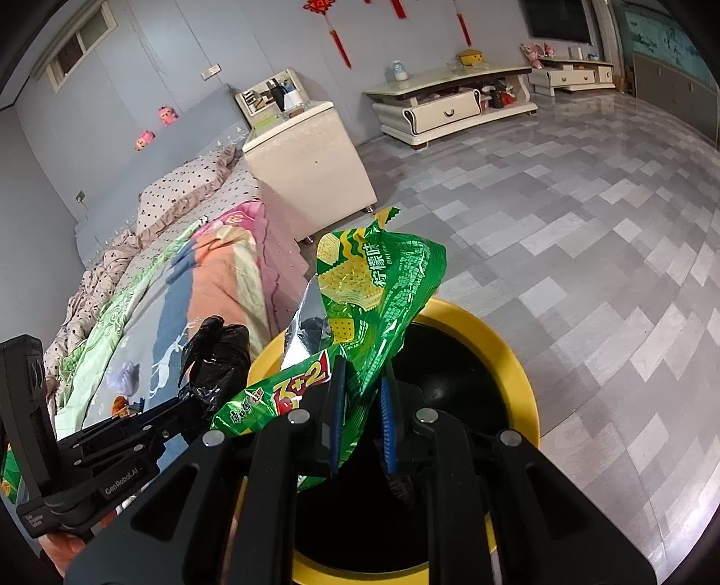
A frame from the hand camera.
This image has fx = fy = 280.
How far off is the point located at <377, 287> from whoever took this picture? Roughly is fine.
11 cm.
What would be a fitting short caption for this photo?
Gripper holding a wrapper over a bin
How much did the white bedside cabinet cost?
The photo can't tell its price.
How far is it from the spot at pixel <184, 163> over to the point located at <377, 287>? Roughly is fine.
207 cm.
Depth of the spot at pixel <450, 352> from the viewer? Roughly is fine.
24 cm.
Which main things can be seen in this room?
A bed with colourful bedding, a white cabinet, a low TV stand, a yellow-rimmed black bin, a green wrapper and a black gripper are in view.
